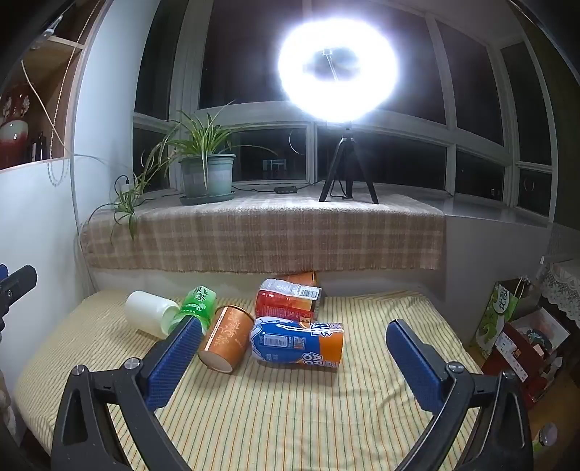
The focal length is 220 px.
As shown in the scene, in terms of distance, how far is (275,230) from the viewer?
0.43m

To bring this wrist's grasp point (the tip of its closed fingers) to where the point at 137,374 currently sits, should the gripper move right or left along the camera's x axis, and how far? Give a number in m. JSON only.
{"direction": "left", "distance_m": 0.054}

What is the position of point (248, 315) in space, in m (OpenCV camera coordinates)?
(-0.067, 0.096, 0.323)

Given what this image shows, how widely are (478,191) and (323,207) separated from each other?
1.42 m

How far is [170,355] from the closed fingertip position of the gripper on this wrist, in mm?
76

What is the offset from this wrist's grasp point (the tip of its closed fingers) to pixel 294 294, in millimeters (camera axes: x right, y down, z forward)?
(1, 30, 217)

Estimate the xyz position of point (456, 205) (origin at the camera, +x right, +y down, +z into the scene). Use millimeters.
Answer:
(572, -160, 613)

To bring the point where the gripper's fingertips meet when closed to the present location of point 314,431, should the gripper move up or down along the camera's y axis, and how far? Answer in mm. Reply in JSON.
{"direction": "down", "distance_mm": 169}

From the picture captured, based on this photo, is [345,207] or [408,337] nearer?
[408,337]

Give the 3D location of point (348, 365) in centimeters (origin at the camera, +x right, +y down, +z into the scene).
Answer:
(8.3, 16.7, 29.4)

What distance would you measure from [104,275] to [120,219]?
197mm

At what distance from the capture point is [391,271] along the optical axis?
46.3 centimetres

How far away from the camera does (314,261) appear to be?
1.470ft

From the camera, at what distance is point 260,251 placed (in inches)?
17.34

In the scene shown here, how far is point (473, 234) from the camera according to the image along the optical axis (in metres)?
0.43

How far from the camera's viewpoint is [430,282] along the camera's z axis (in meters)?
0.47

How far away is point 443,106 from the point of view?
0.93 meters

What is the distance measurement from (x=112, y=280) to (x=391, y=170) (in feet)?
4.43

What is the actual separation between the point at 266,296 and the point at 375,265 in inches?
9.61

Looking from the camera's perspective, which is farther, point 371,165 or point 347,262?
point 371,165

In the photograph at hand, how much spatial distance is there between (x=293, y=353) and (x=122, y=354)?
30.1 centimetres

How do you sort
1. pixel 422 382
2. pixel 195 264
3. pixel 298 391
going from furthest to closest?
pixel 195 264, pixel 298 391, pixel 422 382

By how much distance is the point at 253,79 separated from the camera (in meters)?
0.94

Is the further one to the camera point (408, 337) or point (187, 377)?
point (187, 377)

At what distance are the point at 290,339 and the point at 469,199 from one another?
1473 millimetres

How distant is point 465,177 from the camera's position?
3.492 ft

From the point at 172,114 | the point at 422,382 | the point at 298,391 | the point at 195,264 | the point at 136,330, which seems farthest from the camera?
the point at 172,114
